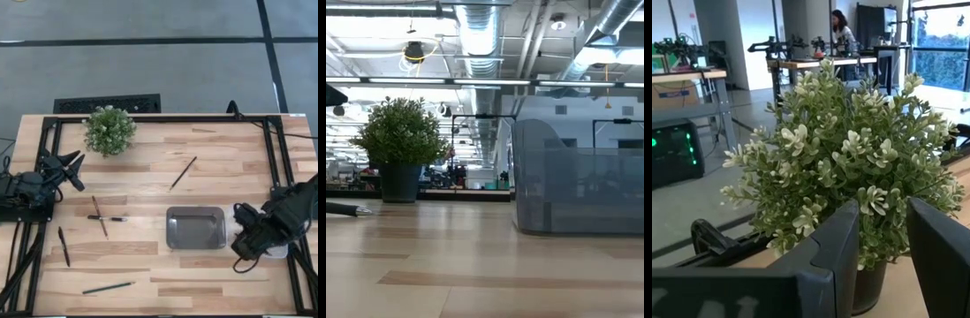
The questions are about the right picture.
### Is it a move to the right to line the TCP up with the potted plant @ x=844, y=159? Yes or no?
No.

### If we only count the gripper's forward direction, how far is the potted plant @ x=844, y=159 from the fingertips? Give it in cm.
About 7.8 cm.

